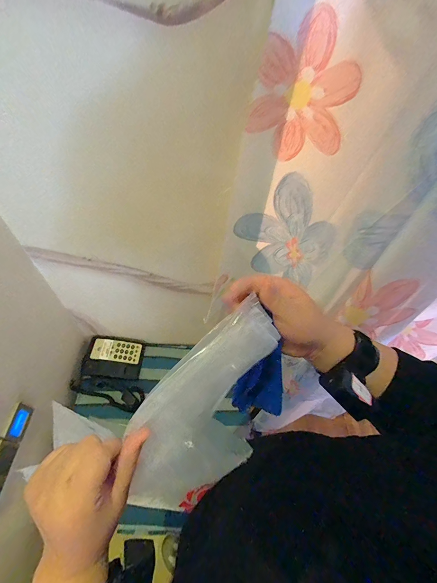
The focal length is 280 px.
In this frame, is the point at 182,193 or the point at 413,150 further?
the point at 182,193

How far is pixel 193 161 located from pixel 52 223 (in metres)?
0.374

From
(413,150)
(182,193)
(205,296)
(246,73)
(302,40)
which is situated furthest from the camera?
(205,296)

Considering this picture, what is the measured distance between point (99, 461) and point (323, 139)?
19.92 inches

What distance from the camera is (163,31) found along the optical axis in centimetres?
38.1

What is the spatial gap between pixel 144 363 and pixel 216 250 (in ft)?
2.070

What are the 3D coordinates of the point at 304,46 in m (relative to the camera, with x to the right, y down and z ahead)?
(0.113, -0.325, 0.367)

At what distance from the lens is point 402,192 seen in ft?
0.976

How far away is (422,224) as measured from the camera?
12.21 inches

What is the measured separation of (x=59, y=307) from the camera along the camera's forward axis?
1001 millimetres

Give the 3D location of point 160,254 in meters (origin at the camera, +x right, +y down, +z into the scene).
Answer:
(-0.160, -0.102, 0.762)

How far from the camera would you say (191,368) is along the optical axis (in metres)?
0.260

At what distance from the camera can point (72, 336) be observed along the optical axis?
1.027 metres

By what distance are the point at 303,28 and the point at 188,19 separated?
0.501ft

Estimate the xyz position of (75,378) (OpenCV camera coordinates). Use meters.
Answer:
(-0.526, 0.322, 1.018)

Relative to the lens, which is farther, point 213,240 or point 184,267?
point 184,267

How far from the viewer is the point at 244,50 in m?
0.384

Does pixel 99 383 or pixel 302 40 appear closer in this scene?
pixel 302 40

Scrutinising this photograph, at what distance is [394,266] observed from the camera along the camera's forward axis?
360mm

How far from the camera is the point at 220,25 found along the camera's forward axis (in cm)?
37.0

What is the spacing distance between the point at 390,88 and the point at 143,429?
1.508ft

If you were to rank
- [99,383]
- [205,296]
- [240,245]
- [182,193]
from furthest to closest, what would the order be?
[99,383], [205,296], [240,245], [182,193]

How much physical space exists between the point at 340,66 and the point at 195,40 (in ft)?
0.663
